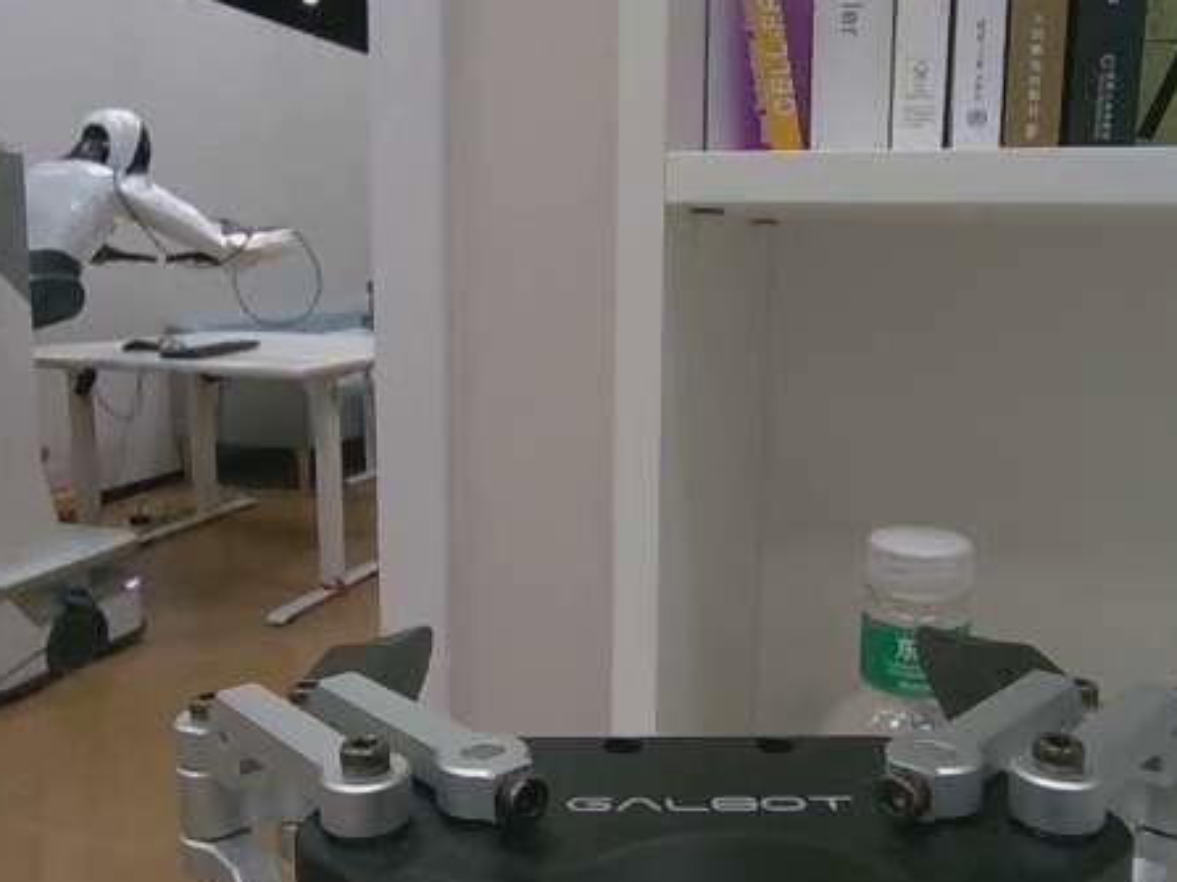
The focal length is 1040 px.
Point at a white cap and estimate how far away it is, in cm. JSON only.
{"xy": [925, 564], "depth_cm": 38.0}
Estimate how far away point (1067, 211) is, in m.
0.365
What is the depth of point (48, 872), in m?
1.729
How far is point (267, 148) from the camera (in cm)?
487.6
